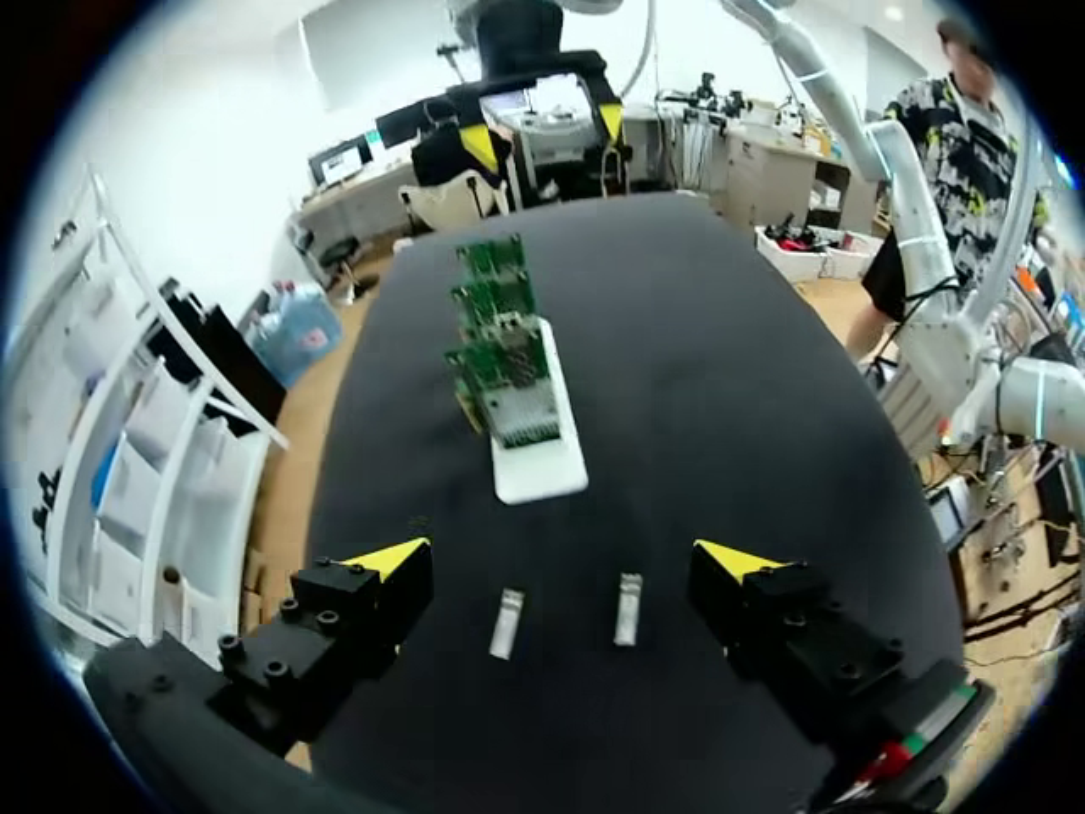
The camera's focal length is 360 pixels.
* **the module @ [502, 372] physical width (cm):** 6.1
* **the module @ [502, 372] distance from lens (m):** 0.231
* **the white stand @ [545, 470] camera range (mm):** 319
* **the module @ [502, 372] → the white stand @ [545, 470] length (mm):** 120
